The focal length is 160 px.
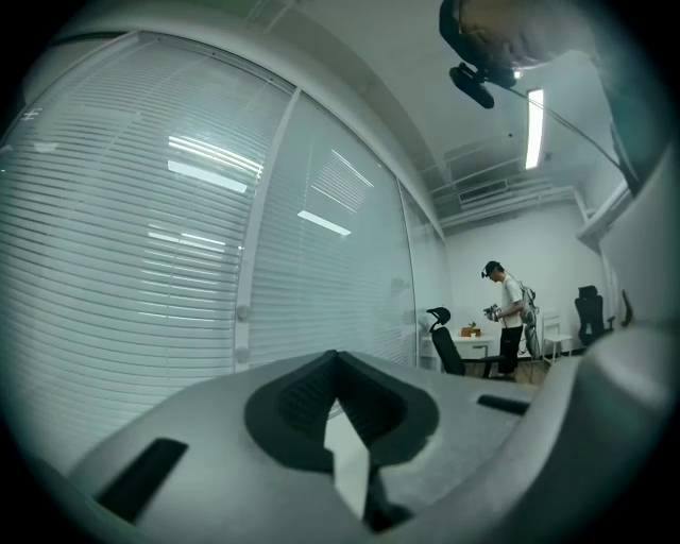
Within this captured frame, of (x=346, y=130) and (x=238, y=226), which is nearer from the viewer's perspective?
(x=238, y=226)

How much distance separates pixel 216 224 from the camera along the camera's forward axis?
33.1 cm

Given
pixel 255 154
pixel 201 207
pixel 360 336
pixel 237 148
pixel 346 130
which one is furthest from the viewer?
pixel 346 130

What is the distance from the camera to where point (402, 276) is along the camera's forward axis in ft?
3.334

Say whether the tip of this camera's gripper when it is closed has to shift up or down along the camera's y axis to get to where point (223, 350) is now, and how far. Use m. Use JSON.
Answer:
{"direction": "down", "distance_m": 0.128}

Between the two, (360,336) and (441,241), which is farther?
(441,241)

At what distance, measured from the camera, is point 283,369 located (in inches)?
3.00

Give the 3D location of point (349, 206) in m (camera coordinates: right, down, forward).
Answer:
(0.039, -0.309, 0.730)

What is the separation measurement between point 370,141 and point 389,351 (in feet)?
4.825

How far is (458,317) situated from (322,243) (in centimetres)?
324.0

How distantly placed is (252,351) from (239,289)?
0.157 metres

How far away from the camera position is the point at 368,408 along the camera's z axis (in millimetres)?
70

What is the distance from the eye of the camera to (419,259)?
4.428ft

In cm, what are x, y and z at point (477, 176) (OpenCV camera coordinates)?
(244.7, -169.9, 209.7)

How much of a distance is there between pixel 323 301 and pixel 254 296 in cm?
22.8

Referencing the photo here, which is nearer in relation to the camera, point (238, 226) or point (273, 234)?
point (238, 226)

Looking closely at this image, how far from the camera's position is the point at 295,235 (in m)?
0.499

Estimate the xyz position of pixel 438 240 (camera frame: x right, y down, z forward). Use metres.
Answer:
(1.575, -0.501, 2.337)

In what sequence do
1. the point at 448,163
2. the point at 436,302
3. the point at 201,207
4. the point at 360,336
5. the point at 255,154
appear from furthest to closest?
the point at 448,163
the point at 436,302
the point at 360,336
the point at 255,154
the point at 201,207

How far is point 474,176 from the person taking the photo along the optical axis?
2.115 meters

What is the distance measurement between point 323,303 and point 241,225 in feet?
1.130

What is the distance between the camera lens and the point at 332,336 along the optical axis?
0.532 metres

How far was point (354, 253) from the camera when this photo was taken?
697 millimetres

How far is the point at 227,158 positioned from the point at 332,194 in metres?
0.422

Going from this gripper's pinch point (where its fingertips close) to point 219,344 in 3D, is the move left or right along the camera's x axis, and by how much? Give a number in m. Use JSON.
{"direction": "left", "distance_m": 0.286}

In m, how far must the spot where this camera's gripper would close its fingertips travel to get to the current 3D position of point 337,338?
0.475

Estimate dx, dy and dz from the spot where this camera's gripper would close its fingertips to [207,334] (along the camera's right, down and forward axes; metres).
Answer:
(-0.305, 0.087, 0.174)
